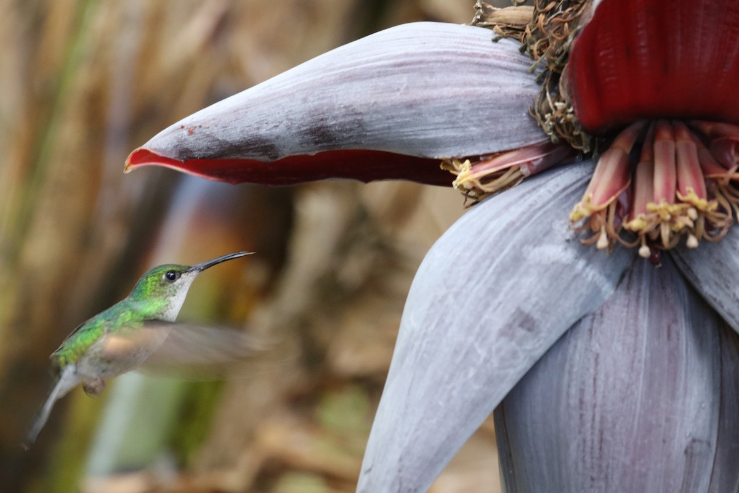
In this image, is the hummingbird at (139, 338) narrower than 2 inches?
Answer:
Yes
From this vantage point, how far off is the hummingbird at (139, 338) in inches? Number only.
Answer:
15.6
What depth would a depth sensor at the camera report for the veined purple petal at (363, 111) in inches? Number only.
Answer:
12.4
